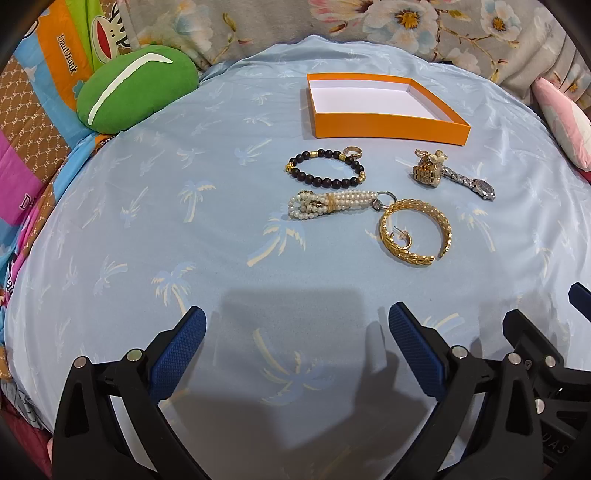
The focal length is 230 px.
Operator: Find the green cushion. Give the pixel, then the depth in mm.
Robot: (136, 88), 361 mm
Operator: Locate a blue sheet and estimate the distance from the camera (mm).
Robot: (147, 229), 186 mm
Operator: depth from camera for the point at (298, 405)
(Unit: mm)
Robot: 99
